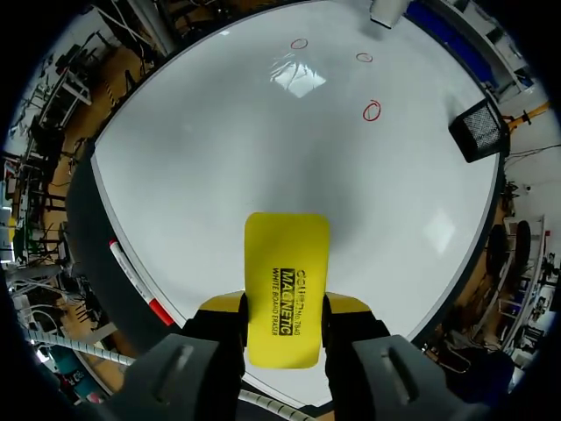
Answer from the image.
What's the distance to the surface at (406, 79) from the camera position in m? No need to be exact. Just the number.
Answer:
0.19
I want the one farther from the camera, the surface at (292, 227) or the surface at (184, 79).
Answer:
surface at (184, 79)
Where along the depth axis is the surface at (150, 252), counting from the camera in m? No need to be exact. Just the number.
Answer:
0.17
For this image, is the surface at (259, 162) less than 0.13 m away from the camera? Answer yes or no.
Answer:
No.
What's the length of the vector from the surface at (259, 162) to the surface at (184, 79) in m? No need to be exact. Just the number.
Answer:
0.19
Tell me the distance from the viewpoint to the surface at (152, 203). Answer in m. No need to be exact. Just the number.
Answer:
0.18
Based on this photo, what's the distance between the surface at (406, 79) and the surface at (334, 122) in m? No need to be exact. Just the number.
Answer:
0.19
